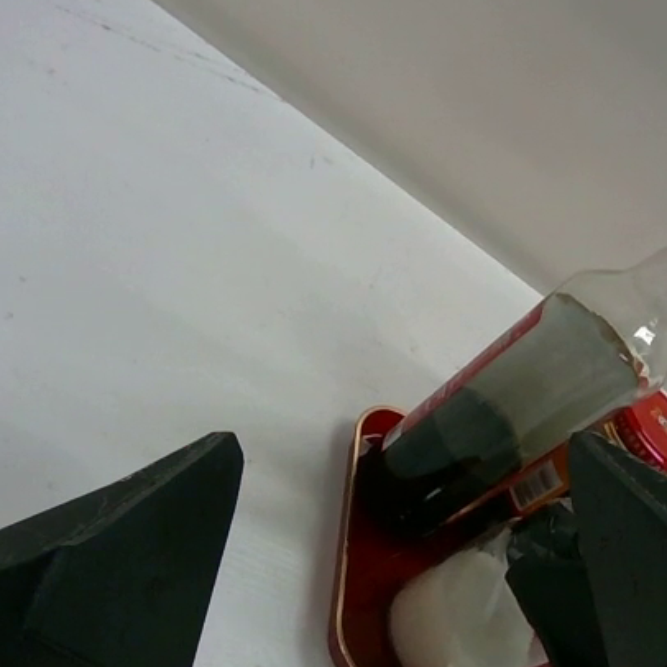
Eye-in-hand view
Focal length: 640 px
how far ahead along the gripper direction is the tray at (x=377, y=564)
In centimeters, please.

About 5.7 cm along the axis.

Which way must you shift to be aligned with the tray: left or right?

The answer is left.

